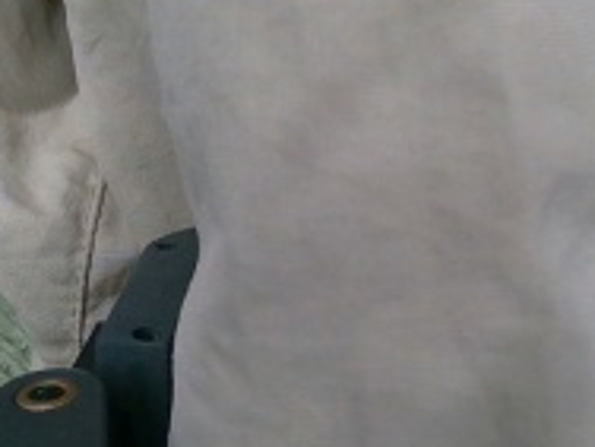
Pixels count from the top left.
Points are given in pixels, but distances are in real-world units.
The distance from point (270,372) to point (413,93) is 2.9 centimetres.
From point (413,353) to point (403,58) it is 2.7 centimetres.
The camera is separated from point (397,236) by 6.4 centimetres.
